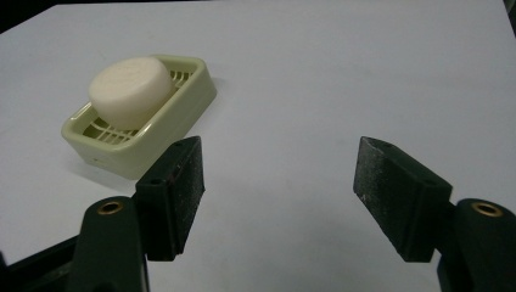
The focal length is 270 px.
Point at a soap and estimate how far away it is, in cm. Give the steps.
Pixel: (130, 91)
Opposite edges: (102, 118), (159, 61)
Size in the image = √((159 - 102)² + (118 - 61)²) = 81 px
True size ≈ 6.4 cm
Distance = focal length × true size / size in the image = 270 × 6.4 / 81 = 21.3 cm
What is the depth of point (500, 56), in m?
0.233
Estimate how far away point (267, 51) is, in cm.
29.9
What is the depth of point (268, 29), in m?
0.333
